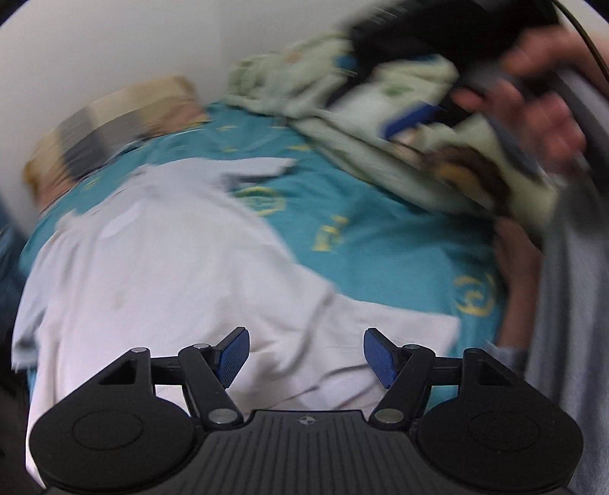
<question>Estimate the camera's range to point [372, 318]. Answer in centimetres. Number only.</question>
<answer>24.5</answer>
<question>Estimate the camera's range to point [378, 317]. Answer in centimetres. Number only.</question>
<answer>24.5</answer>
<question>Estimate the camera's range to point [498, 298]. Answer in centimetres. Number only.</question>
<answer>24.9</answer>
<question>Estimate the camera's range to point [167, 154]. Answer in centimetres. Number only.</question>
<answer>68.3</answer>
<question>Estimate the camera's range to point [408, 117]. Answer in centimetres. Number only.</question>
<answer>22.1</answer>
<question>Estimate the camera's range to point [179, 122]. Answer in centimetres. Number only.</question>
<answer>88.3</answer>
